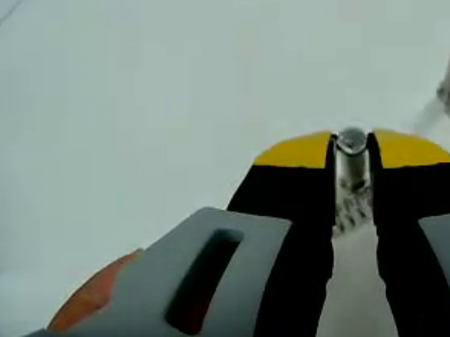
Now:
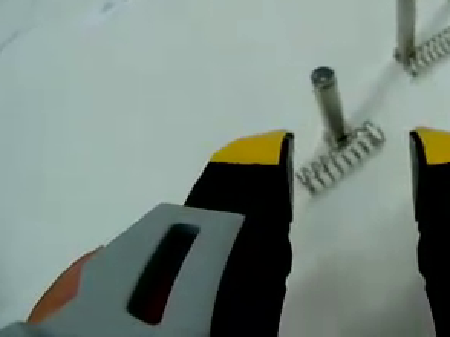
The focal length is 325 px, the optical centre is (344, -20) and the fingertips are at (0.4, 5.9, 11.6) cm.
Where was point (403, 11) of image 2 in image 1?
out of view
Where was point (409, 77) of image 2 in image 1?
out of view
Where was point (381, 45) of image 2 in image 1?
[426, 74]
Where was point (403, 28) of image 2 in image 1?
out of view
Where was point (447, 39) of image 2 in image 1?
out of view
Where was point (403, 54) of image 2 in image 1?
[447, 91]
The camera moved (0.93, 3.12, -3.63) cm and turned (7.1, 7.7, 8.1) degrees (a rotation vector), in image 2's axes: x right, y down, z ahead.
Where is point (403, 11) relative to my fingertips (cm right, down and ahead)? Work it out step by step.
Match in image 1: out of view, so can't triangulate
Estimated depth ≈ 19.6 cm
Right of the camera = (x - centre x) × depth / focal length = (403 - 344) × 19.6 / 325 = 3.6 cm
Down from the camera = (y - centre y) × depth / focal length = (11 - (-20)) × 19.6 / 325 = 1.9 cm
Offset = (right, down, depth) - fingertips = (3.6, 1.9, 19.6) - (0.4, 5.9, 11.6) = (3.2, -4.0, 8.0) cm
Would closing now pinch that exact spot? no
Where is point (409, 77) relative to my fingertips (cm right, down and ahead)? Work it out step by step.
Match in image 1: out of view, so can't triangulate
Estimated depth ≈ 20.6 cm
Right of the camera ≈ 4.3 cm
Down from the camera ≈ 6.4 cm
Offset = (right, down, depth) - fingertips = (4.3, 6.4, 20.6) - (0.4, 5.9, 11.6) = (3.9, 0.5, 9.0) cm
Would closing now pinch that exact spot? no
